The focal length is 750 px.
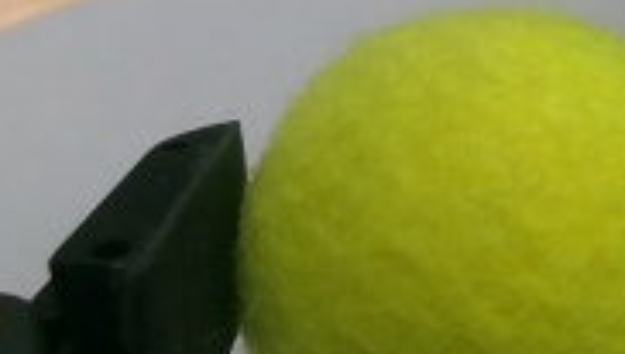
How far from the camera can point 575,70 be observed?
0.248 ft

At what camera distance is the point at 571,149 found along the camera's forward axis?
0.230ft

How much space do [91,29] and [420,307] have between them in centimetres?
30.4

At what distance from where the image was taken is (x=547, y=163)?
69mm

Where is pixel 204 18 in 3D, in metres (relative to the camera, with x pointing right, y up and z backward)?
(-0.046, 0.069, -0.350)

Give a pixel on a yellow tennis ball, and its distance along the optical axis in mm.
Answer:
[499, 280], 68 mm

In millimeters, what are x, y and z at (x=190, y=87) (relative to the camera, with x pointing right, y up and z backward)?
(-47, 35, -319)

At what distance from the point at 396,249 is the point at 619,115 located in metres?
0.027

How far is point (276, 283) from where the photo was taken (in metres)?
0.083

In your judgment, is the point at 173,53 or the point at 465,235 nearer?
the point at 465,235

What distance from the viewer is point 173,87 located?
31.9 centimetres

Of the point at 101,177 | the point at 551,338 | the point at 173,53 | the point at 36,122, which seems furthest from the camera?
the point at 173,53

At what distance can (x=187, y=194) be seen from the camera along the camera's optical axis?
0.090 m

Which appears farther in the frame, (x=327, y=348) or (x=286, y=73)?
(x=286, y=73)

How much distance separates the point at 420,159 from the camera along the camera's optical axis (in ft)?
0.236

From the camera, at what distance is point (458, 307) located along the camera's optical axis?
6.8cm
